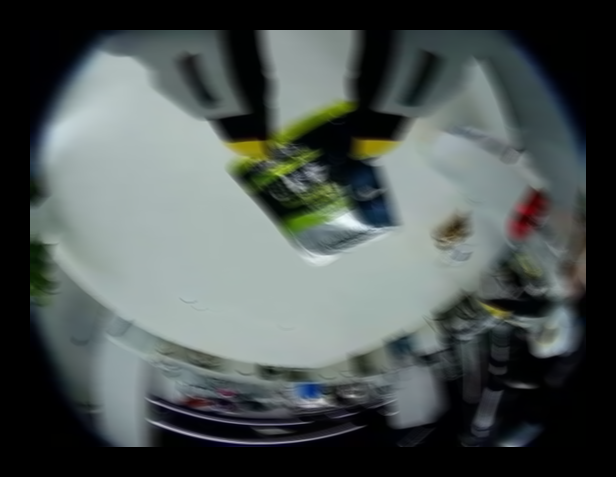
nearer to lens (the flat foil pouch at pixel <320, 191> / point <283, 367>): flat foil pouch at pixel <320, 191>
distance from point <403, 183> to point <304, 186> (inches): 4.2
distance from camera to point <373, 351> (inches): 114.4
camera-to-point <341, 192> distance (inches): 6.8
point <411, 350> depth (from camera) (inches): 115.4
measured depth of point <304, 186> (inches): 6.5
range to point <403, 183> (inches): 6.7
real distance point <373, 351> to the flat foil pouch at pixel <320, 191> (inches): 147.7
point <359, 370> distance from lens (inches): 108.1
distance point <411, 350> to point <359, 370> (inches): 48.4
